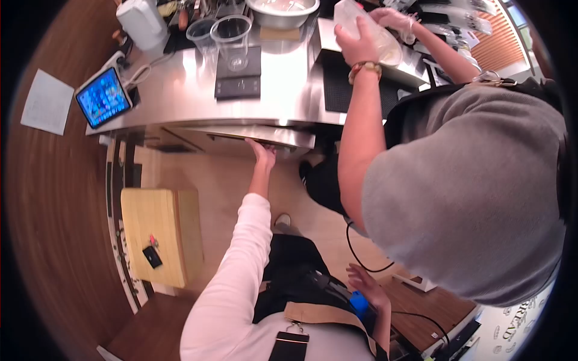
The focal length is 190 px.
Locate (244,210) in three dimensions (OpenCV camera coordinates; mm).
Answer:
(-94, 66, 380)

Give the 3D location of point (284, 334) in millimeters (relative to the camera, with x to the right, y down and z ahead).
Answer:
(-6, 200, 176)

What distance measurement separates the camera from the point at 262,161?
52.3cm

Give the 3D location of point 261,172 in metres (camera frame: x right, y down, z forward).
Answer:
(-0.073, -0.017, 0.498)

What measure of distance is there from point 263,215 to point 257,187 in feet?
0.294

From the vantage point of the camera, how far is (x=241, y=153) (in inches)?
42.61

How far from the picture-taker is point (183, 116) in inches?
41.44

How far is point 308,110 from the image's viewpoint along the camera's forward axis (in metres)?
0.691

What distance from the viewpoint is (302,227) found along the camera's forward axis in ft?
4.046

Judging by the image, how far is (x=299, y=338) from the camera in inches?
6.63

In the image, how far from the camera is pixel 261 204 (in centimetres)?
40.6

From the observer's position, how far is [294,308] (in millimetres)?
232

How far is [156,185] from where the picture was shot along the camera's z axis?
113.0 centimetres
